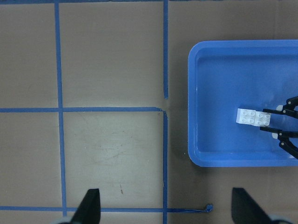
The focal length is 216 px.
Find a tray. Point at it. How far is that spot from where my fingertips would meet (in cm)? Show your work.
Where the fingertips would meet: at (166, 190), depth ≈ 16.0 cm
Tray: at (193, 93), depth ≈ 45.5 cm
Ahead = object depth − fingertip depth = 45.5 − 16.0 = 29.5 cm
Right of the fingertips ≈ 7.9 cm
Down from the fingertips ≈ -9.8 cm
Total distance = √(ahead² + right² + down²) = √(29.5² + 7.9² + (-9.8)²) = 32.1 cm
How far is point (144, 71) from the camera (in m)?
0.49
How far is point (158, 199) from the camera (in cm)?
51.0
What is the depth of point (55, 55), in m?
0.49
